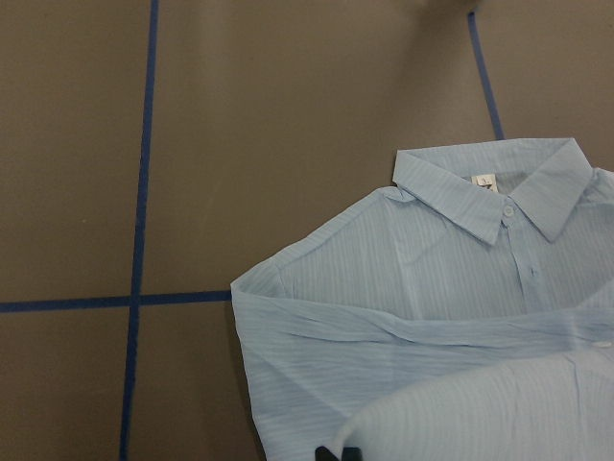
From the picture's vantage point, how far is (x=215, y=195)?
0.473m

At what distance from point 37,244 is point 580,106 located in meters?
0.620

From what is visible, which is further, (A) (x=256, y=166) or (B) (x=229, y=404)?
(A) (x=256, y=166)

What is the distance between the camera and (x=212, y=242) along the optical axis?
17.92 inches

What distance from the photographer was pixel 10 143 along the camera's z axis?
48.7cm

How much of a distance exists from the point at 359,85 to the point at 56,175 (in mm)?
352

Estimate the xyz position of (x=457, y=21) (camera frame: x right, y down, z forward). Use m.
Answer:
(0.189, -0.267, 0.564)

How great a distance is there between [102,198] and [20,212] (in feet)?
0.272

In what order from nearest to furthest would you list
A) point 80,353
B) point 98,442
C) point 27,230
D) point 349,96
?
point 98,442 → point 80,353 → point 27,230 → point 349,96

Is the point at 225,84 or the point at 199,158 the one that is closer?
the point at 199,158

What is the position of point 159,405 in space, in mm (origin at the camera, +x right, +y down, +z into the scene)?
(-132, 155, 400)

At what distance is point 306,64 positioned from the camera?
53.5 cm

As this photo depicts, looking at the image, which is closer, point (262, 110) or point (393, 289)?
point (393, 289)

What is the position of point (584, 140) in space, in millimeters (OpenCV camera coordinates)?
(317, -106, 508)

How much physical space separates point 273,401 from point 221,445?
0.189ft

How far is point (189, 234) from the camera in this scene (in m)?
0.457

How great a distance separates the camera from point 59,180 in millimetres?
474

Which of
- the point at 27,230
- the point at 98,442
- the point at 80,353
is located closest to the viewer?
the point at 98,442

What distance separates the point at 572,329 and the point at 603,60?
35.0 cm

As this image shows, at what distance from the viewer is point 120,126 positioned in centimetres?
49.9

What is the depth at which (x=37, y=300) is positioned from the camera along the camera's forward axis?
0.430 m

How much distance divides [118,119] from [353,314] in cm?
33.7

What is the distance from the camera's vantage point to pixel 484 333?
1.384 ft
